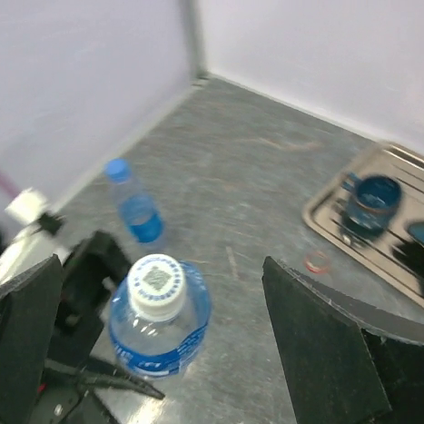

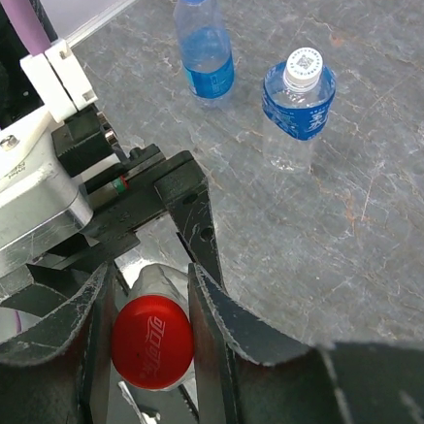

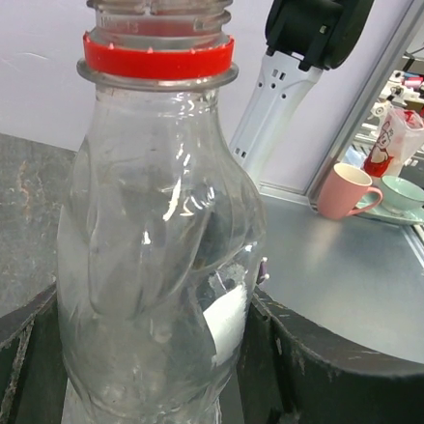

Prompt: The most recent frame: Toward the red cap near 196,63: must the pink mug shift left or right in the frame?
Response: left

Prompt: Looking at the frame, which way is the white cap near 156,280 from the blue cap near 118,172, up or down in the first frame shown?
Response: down

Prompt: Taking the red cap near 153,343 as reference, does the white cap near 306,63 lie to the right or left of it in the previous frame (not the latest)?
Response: right

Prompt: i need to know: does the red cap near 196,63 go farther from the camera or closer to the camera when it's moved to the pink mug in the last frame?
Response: farther

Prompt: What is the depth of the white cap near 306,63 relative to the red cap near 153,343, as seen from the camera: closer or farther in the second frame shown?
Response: farther

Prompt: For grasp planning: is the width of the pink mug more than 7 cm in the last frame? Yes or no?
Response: Yes.

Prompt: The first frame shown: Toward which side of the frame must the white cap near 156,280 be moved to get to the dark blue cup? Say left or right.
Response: right

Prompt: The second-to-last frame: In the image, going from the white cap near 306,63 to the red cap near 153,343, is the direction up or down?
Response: down

